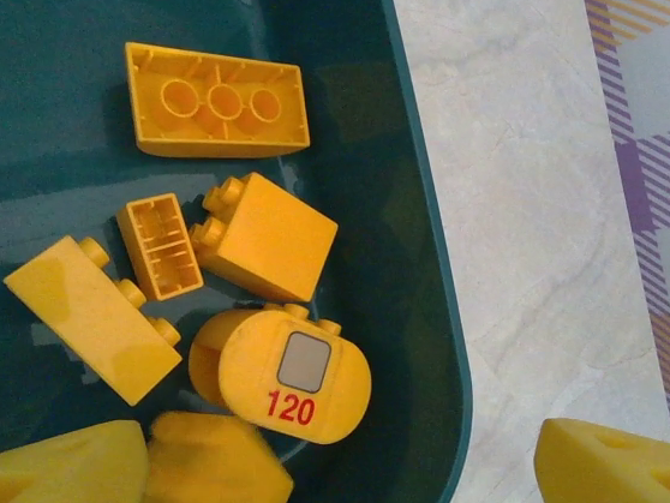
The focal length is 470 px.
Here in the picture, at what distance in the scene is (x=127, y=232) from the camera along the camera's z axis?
5.93 inches

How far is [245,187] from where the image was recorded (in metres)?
0.157

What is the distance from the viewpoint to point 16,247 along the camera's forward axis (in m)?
0.145

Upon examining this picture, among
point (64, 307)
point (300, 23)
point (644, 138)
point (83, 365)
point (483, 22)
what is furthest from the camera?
point (644, 138)

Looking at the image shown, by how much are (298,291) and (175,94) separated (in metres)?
0.078

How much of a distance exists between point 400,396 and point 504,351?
126 millimetres

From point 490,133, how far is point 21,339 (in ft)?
0.859

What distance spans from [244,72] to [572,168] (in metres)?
0.270

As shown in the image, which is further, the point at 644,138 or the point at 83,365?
the point at 644,138

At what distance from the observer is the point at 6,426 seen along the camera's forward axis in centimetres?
13.9

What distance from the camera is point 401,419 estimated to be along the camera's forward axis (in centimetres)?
18.0

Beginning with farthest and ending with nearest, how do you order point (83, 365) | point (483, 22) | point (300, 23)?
point (483, 22)
point (300, 23)
point (83, 365)

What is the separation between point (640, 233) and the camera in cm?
46.2

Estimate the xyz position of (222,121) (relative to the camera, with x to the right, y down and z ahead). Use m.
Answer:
(-0.038, -0.044, 0.162)

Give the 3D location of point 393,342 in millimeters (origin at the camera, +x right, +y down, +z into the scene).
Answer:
(23, 36, 184)

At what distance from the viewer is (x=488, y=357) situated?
27.3 cm

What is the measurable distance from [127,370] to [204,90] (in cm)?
9.6

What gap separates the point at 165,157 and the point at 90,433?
11.6 cm

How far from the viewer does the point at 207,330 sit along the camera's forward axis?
0.546 ft

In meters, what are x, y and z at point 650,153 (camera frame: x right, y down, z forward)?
(0.294, -0.092, 0.437)

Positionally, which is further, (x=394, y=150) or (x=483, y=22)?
(x=483, y=22)

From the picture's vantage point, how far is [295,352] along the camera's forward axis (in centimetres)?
16.1

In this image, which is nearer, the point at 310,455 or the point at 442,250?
the point at 442,250
